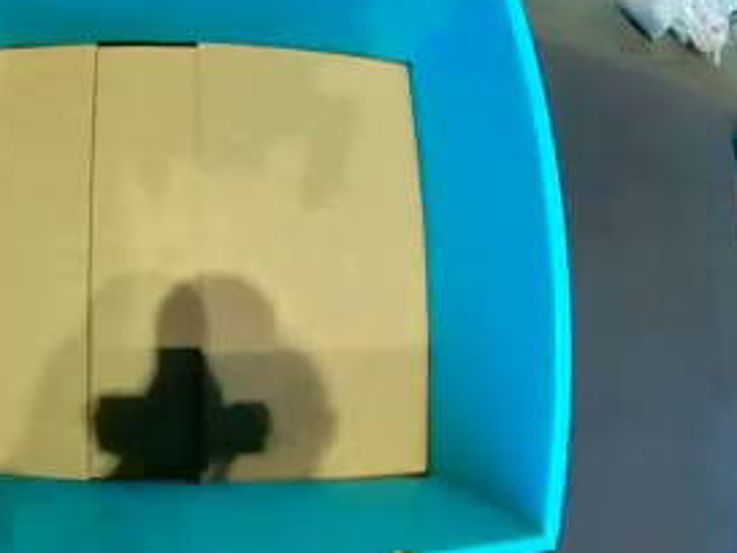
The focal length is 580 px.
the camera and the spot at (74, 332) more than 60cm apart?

no

